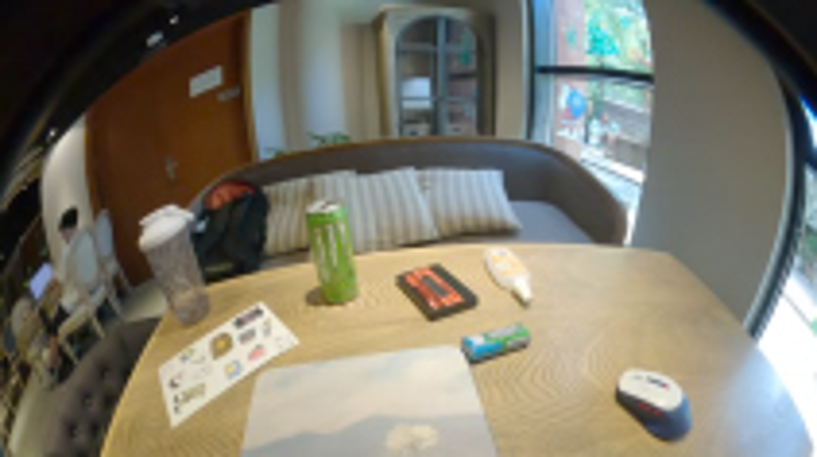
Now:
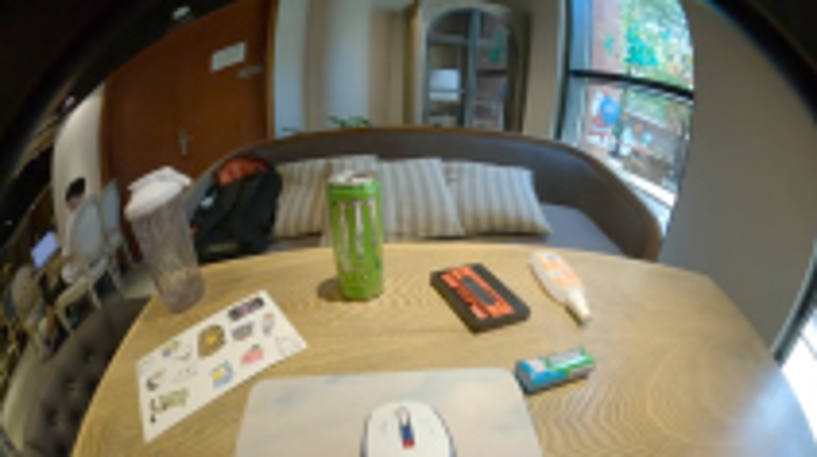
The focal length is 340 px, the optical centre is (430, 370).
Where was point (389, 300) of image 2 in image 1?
[363, 301]
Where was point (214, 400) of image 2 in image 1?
[228, 389]
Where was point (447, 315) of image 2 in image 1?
[409, 308]
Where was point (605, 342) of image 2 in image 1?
[547, 319]
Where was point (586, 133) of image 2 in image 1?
[556, 127]
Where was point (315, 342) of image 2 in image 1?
[305, 339]
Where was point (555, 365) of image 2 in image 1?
[493, 339]
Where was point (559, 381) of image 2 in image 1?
[499, 351]
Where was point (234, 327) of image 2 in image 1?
[239, 332]
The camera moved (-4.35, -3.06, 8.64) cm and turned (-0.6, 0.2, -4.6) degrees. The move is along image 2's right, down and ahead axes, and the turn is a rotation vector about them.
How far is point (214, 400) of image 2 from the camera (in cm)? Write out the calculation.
In image 1: (228, 389)
Lens distortion: too large to triangulate
Depth: about 29.2 cm
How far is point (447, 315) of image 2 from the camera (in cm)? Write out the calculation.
In image 1: (409, 308)
Lens distortion: small
Corrected for the turn = (409, 308) rotated by (0.6, -0.2, 4.6) degrees = (413, 303)
Disparity in x = 413 - 447 = -34 px
Pixels from centre = 413 - 430 = -17 px
Depth = (focal length * move right - pixels from centre * move ahead) / disparity = (340 * (-4.35) - (-17) * 8.64) / (-34) = (-1479 - (-146.88)) / (-34) = -1332.12 / (-34) = 39.2 cm
